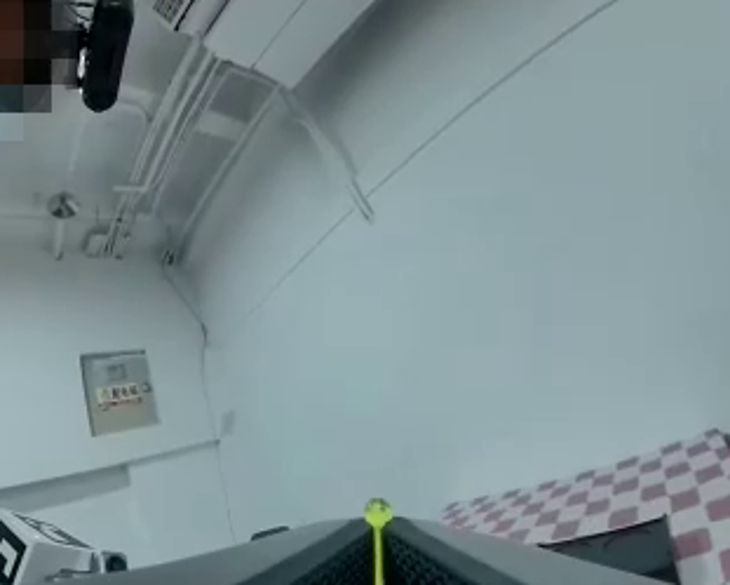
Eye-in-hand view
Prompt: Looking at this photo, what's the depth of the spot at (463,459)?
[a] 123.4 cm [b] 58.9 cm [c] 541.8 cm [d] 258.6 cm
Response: [a] 123.4 cm

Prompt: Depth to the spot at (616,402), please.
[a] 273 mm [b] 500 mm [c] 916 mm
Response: [c] 916 mm

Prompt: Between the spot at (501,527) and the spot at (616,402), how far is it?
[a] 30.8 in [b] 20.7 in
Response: [b] 20.7 in

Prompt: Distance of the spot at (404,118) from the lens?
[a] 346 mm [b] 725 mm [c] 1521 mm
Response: [c] 1521 mm

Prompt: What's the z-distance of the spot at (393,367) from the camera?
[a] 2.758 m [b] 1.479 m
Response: [b] 1.479 m

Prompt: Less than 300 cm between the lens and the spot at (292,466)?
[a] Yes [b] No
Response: [a] Yes

